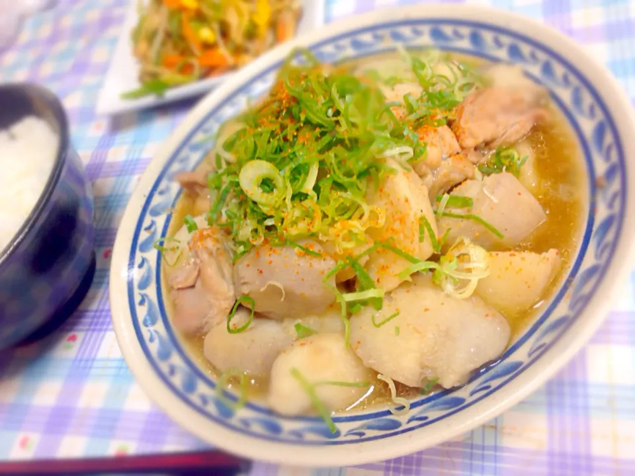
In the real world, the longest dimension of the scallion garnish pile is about 4.2 inches.
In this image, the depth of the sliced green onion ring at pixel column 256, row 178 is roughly 9.3 inches.
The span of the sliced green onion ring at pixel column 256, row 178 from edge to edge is 0.6 inches.
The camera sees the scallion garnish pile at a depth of 9.3 inches.
